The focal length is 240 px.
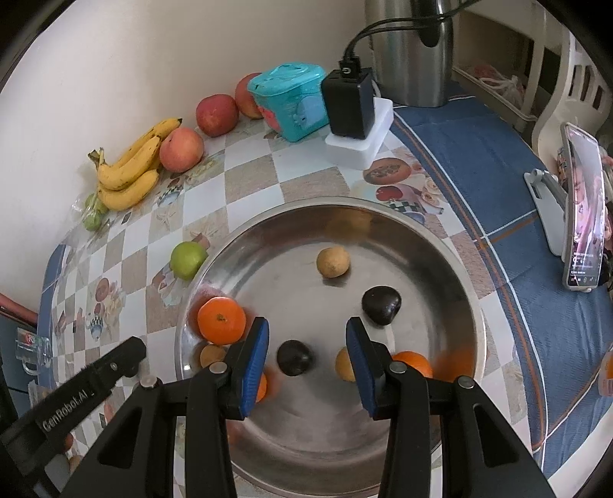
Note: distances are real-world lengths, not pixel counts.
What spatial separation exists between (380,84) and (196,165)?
0.999ft

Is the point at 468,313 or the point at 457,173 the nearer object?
the point at 468,313

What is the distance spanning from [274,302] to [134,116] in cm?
45.0

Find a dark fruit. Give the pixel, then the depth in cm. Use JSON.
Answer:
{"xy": [294, 357], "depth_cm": 15.4}

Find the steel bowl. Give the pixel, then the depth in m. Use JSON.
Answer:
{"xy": [452, 261], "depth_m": 0.139}

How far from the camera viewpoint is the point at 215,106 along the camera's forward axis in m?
0.28

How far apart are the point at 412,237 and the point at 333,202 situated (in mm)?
67

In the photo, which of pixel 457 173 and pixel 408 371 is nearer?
pixel 408 371

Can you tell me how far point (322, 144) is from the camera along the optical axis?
25.8 cm

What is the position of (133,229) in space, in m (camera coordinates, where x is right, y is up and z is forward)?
(-0.266, 0.053, 0.292)

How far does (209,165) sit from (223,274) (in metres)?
0.19

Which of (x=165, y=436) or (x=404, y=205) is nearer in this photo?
(x=165, y=436)

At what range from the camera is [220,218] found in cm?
24.9

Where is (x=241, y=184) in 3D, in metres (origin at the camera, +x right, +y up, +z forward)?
(-0.076, 0.094, 0.260)

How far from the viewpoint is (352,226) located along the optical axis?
0.19 metres

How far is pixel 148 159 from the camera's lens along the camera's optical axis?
28.5cm

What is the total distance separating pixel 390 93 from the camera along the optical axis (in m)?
0.26

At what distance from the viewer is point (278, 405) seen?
161 millimetres

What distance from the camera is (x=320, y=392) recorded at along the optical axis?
15.9cm
